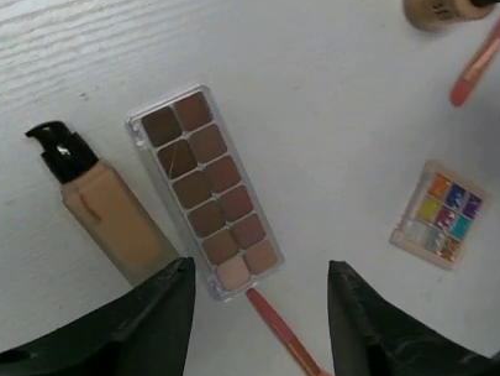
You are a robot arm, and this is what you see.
Taking error as where the robot ended minus where it should be, in image x increasing rightward: if it should be at the multicolour palette located at (447, 204) but ended at the beige foundation bottle located at (95, 192), is the error positive or negative?

negative

Suppose someone mistakenly exchanged the positions of the beige foundation bottle located at (95, 192) and the multicolour palette located at (447, 204). Would the beige foundation bottle located at (95, 192) end up on the right or left of the multicolour palette located at (447, 204) from this camera's view?

right

If two balls were rolled at equal speed straight from the camera, one to the multicolour palette located at (447, 204) and one to the beige foundation bottle located at (95, 192), which object would be hit later, the beige foundation bottle located at (95, 192) or the multicolour palette located at (447, 204)?

the multicolour palette

To make 'the multicolour palette located at (447, 204) is ___ the camera than the beige foundation bottle located at (95, 192)' false, which would you put in the blank, closer to or farther from?

closer to

